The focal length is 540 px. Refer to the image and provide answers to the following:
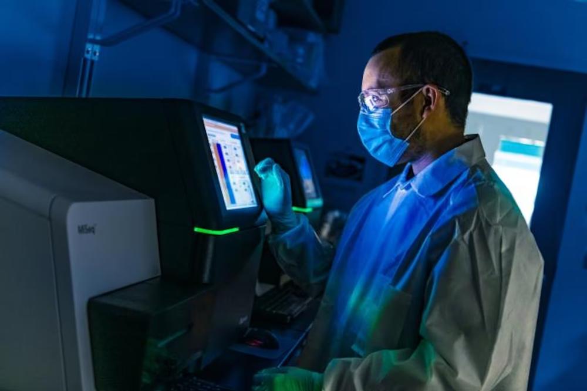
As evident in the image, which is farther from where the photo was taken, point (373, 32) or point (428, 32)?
point (373, 32)

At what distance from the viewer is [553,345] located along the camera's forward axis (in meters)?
2.91

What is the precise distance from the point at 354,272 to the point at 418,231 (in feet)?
0.72

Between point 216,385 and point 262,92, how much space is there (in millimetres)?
2285

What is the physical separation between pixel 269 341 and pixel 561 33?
252 cm

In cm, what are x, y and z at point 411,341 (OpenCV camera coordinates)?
(22, 27, 100)

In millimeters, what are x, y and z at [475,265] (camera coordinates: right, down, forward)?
(306, 117, 905)

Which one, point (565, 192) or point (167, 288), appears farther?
point (565, 192)

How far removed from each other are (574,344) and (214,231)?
104 inches

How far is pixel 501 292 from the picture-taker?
90cm

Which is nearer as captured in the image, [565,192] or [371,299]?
[371,299]

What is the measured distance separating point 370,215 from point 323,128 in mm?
1901

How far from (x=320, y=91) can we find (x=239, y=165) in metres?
1.98

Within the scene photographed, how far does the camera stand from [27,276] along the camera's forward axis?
2.77ft

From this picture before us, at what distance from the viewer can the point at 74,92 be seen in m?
1.38

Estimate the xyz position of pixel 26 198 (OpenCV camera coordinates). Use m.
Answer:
(-0.42, 0.00, 0.83)

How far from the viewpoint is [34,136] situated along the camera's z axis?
1.04m

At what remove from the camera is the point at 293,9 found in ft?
8.37

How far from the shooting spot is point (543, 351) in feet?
9.60

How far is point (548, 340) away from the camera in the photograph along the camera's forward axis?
2.91 m

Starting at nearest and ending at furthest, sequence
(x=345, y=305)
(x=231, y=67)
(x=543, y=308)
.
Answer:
(x=345, y=305), (x=231, y=67), (x=543, y=308)

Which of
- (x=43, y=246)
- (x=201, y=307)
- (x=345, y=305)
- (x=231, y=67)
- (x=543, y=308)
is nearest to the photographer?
(x=43, y=246)

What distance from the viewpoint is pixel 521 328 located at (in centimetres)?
94
